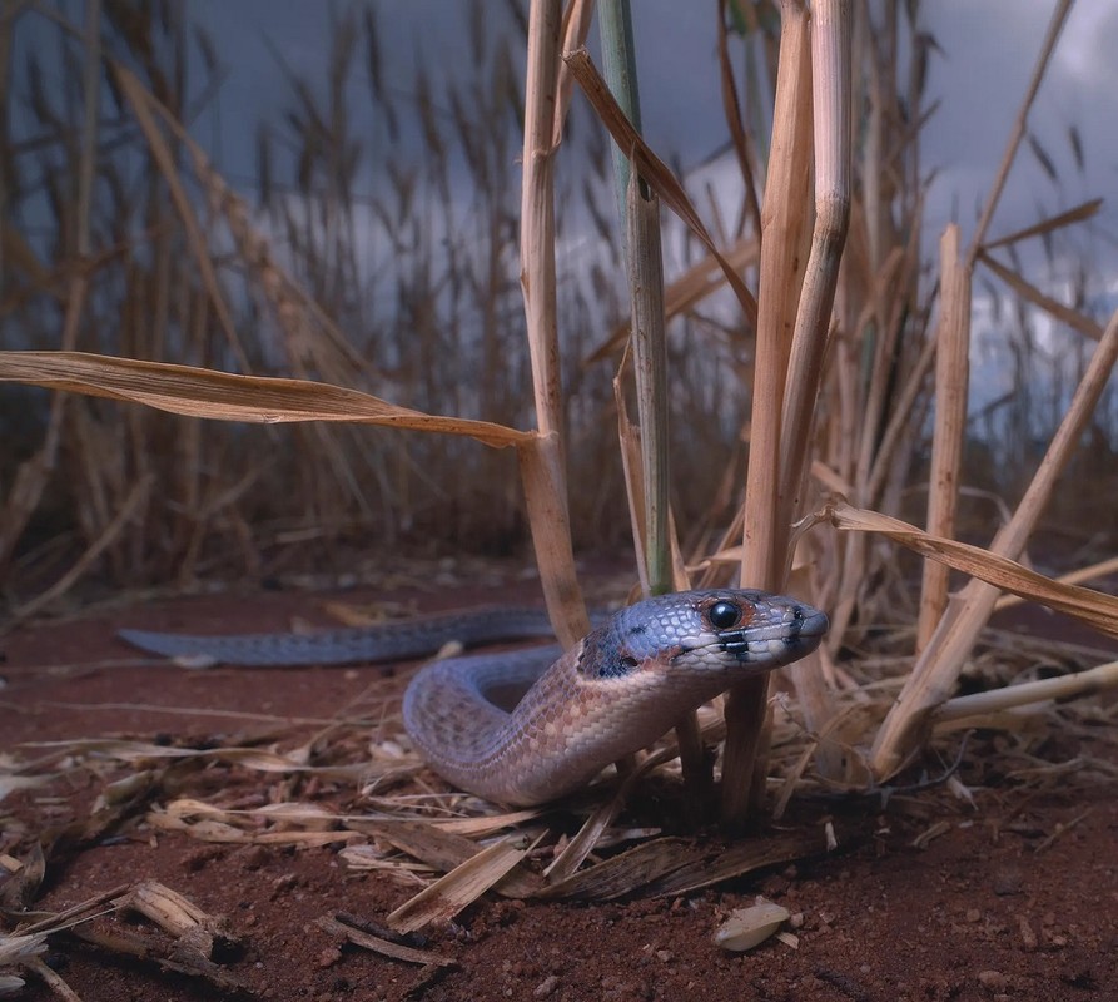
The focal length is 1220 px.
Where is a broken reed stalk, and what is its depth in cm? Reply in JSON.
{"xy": [947, 422], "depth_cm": 11.2}
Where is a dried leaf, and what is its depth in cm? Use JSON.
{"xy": [457, 888], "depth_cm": 10.0}
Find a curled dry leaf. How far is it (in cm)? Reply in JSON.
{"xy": [750, 926], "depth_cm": 9.4}
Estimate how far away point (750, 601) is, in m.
0.10
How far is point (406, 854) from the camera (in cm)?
10.7
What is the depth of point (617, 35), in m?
0.10
